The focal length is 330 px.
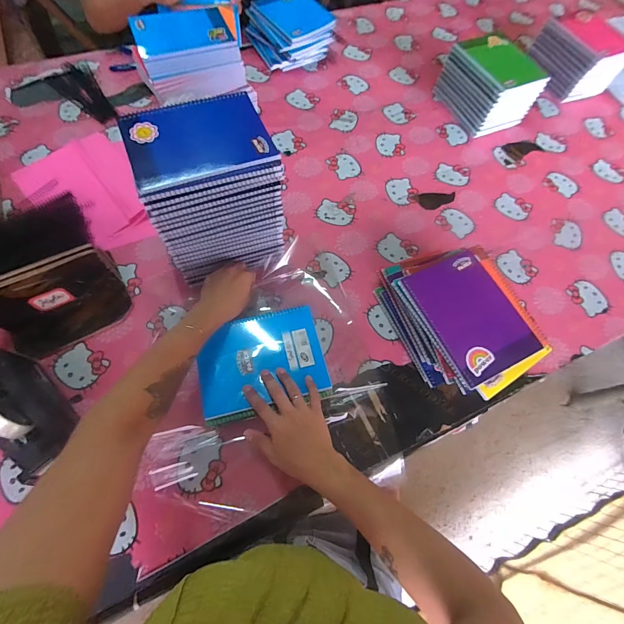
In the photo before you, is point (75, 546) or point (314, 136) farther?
point (314, 136)

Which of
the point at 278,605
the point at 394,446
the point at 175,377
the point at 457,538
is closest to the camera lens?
the point at 278,605

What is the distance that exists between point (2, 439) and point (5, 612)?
0.37 metres

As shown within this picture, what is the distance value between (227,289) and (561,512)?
66.98 inches

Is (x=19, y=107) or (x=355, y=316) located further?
(x=19, y=107)

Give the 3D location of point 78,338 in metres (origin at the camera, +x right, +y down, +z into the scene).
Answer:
(-0.421, 0.049, 0.598)

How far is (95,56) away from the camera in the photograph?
0.93 metres

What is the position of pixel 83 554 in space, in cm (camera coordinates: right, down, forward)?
(-17.1, 18.2, 24.9)

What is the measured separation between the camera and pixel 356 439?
0.56 metres

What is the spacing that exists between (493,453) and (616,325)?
3.060ft

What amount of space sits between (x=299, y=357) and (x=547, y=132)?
0.97 meters

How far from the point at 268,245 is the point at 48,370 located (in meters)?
0.44

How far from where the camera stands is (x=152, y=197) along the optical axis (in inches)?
17.55

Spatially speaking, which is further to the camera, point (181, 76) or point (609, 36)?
point (609, 36)

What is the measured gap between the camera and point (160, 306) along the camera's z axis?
2.088ft

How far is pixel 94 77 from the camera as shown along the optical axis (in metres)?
0.89

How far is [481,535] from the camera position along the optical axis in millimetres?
1348

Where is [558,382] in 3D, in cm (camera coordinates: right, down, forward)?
(118.2, 33.7, 159.0)

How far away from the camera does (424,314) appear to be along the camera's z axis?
0.53 metres

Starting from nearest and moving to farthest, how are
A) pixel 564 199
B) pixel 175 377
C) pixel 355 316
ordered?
pixel 175 377, pixel 355 316, pixel 564 199

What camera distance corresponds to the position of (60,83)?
0.87m

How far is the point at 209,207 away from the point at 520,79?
32.21 inches

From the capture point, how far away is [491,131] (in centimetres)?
89.5
